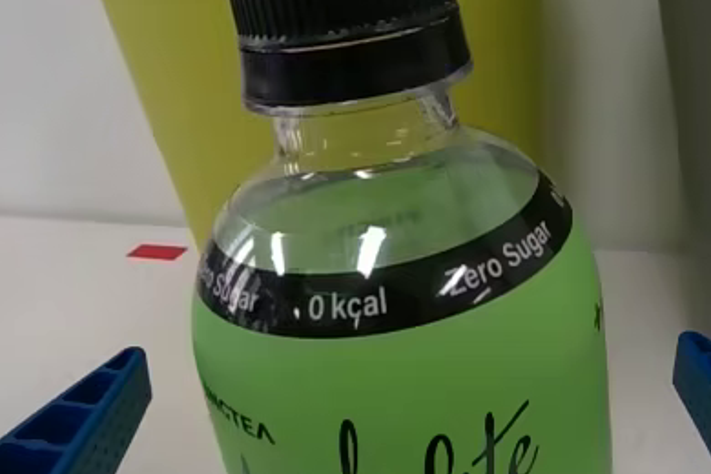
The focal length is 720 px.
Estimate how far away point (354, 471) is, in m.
0.085
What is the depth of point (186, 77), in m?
0.254
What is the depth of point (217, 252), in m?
0.096
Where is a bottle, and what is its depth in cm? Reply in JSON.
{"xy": [405, 389], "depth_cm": 8.1}
